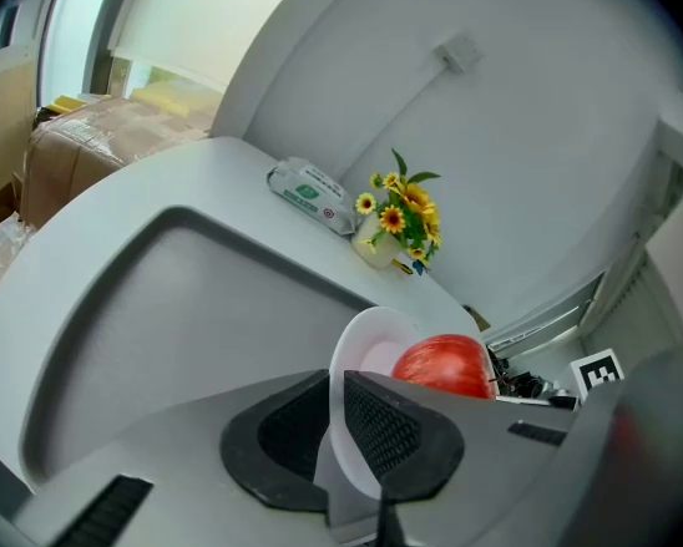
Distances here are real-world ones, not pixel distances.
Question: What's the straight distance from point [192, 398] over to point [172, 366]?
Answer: 2.7 cm

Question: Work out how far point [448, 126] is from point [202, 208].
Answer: 58.9 cm

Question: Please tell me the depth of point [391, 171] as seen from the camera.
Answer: 49.9 cm

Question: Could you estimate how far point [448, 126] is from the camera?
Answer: 39.8 cm

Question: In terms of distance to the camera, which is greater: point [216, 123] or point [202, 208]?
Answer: point [216, 123]

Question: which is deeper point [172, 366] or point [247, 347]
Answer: point [247, 347]

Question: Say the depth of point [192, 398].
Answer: 9.4 cm

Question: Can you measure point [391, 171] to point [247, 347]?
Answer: 55.1 cm

